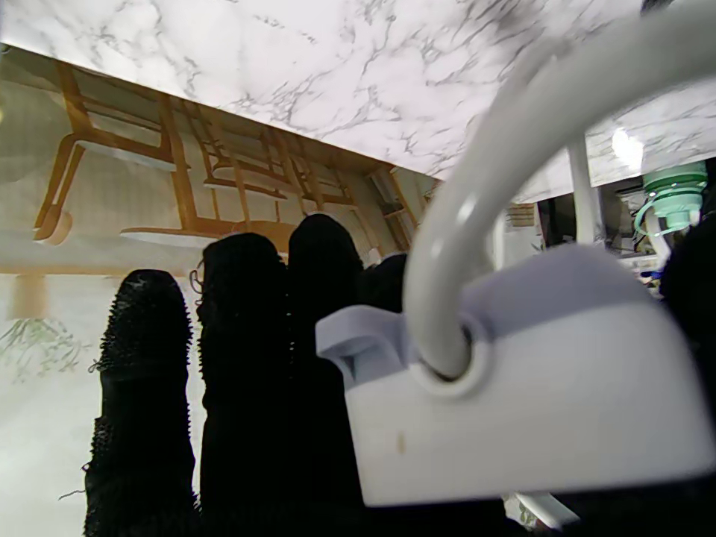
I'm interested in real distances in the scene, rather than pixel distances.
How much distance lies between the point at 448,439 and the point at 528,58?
1.337 ft

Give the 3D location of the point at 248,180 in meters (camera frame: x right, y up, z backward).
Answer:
(-0.185, 0.148, -0.688)

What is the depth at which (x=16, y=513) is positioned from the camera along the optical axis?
0.378m

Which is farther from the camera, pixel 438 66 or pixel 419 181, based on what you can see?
pixel 419 181

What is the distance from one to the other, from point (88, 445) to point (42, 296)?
172mm

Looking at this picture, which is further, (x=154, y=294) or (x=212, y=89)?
(x=212, y=89)

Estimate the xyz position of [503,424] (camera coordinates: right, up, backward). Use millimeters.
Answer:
(21, -22, -59)

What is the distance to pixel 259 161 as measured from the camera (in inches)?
28.84

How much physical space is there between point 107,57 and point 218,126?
0.377 metres

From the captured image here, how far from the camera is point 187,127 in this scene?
0.650 meters

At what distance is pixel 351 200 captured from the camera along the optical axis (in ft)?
2.881

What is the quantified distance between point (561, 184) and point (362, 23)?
572mm

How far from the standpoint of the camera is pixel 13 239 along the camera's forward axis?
1.444 feet

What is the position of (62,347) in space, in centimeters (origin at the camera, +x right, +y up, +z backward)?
(-32.6, -8.8, -43.8)

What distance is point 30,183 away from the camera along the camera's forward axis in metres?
0.468

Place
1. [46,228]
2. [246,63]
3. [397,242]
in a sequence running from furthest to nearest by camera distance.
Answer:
1. [397,242]
2. [46,228]
3. [246,63]

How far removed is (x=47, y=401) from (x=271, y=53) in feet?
1.368

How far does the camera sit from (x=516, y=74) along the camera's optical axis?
1.318ft

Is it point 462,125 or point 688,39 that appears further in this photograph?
point 462,125

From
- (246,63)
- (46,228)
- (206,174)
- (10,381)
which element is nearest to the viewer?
(246,63)

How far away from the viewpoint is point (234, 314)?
9.3cm

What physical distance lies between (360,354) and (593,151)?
2.172ft

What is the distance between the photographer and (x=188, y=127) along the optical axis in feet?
2.134
